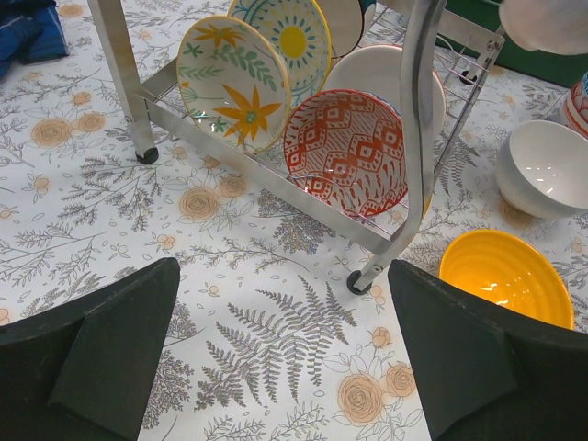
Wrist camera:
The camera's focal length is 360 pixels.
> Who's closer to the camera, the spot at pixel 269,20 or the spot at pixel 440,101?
spot at pixel 440,101
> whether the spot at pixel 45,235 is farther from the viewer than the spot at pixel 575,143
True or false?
False
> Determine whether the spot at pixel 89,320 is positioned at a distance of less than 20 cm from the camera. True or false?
True
